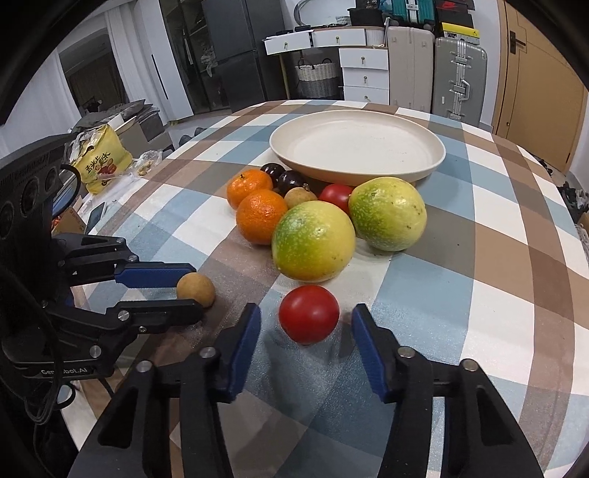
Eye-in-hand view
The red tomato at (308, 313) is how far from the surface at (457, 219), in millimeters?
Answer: My estimate is 175 millimeters.
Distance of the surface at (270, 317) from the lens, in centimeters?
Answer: I'd estimate 15.4 centimeters.
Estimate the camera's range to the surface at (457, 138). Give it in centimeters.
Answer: It's roughly 29.7 centimeters from the lens.
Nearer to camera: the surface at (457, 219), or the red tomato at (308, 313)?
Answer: Should be the red tomato at (308, 313).
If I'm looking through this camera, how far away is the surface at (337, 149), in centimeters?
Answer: 28.2 centimeters or so.
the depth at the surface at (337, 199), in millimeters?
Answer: The surface at (337, 199) sits about 186 millimeters away.
